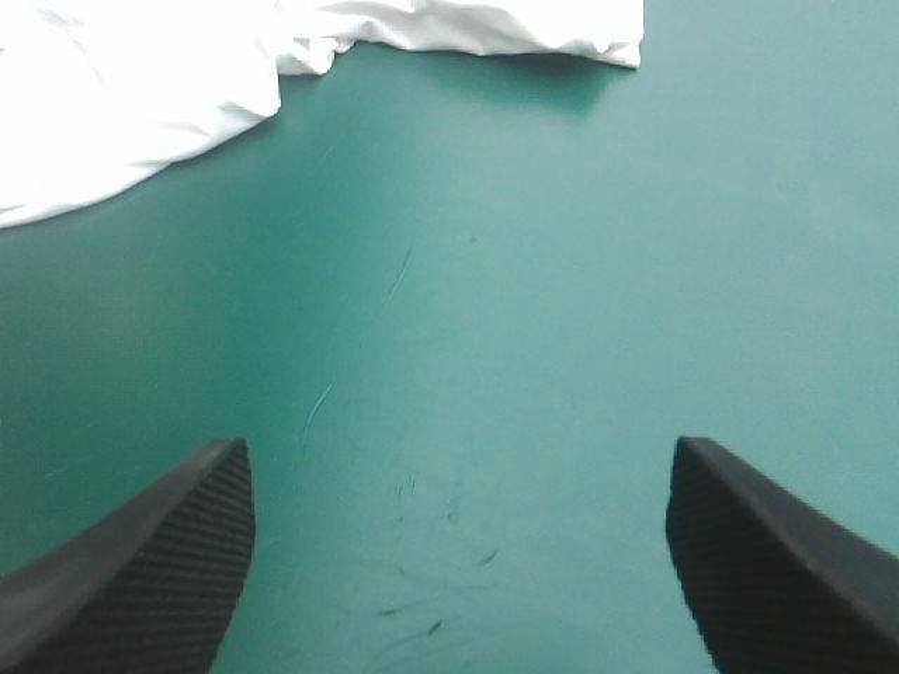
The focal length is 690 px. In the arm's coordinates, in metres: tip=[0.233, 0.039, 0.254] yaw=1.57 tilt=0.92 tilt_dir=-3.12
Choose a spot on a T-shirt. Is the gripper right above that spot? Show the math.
T-shirt: pixel (127, 83)
Where the gripper would land: (459, 628)
Error right in the image ≈ -0.187 m
Error up in the image ≈ 0.272 m
Image right, in the arm's axes = (cos(yaw), sin(yaw)) = (cos(1.57), sin(1.57)) = (0.001, 1.000)
Image up, in the arm's axes = (-sin(yaw), cos(yaw)) = (-1.000, 0.001)
Move = error right · image right + error up · image up = -0.187 · (0.001, 1.000) + 0.272 · (-1.000, 0.001) = (-0.272, -0.187) m
Target = tip + move = (0.233, 0.039) + (-0.272, -0.187) = (-0.039, -0.148) m
Length of the move = √((-0.272)² + (-0.187)²) = 0.330 m
Lined up (within 0.02 m)? 0.330 ≥ 0.02, so no
